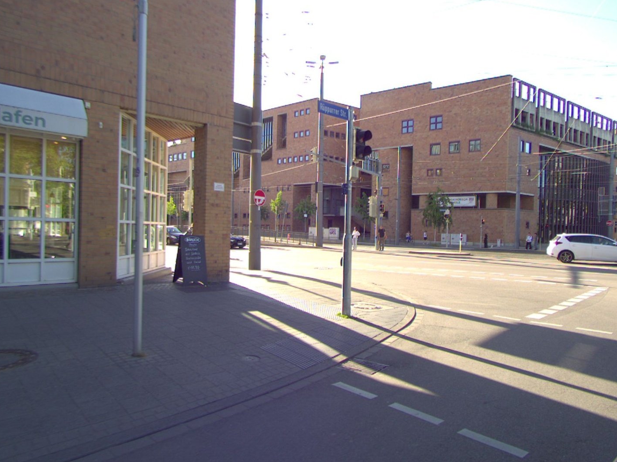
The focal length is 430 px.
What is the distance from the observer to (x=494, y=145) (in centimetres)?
5384

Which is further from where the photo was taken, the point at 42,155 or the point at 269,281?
the point at 269,281

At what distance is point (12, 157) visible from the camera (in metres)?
8.14

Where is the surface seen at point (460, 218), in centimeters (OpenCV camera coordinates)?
(1952, -154, 5620)

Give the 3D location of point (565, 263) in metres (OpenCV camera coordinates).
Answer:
(11.53, 1.43, 19.79)

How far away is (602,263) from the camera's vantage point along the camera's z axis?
65.0 feet

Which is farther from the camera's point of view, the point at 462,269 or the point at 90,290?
the point at 462,269

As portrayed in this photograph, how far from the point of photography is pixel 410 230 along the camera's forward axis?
6312 cm

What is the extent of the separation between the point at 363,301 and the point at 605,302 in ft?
17.5

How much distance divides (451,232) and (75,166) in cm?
5304

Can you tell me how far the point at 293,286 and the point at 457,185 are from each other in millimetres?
51162

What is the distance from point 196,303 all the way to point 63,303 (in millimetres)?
2165

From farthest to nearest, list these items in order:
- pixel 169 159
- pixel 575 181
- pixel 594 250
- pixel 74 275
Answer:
pixel 575 181 > pixel 594 250 > pixel 169 159 > pixel 74 275

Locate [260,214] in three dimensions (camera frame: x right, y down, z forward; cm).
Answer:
(-830, -284, 7437)

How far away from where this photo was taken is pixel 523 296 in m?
10.4

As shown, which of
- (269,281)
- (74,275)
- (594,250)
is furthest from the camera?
(594,250)

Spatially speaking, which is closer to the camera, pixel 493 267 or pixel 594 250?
pixel 493 267

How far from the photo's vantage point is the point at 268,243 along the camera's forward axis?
37074mm

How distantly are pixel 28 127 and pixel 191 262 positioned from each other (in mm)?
4158

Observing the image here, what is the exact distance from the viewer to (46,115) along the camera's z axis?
7.91 meters

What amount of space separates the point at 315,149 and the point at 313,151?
0.73 meters

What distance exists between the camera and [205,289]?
368 inches

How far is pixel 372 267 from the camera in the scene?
17.5 metres
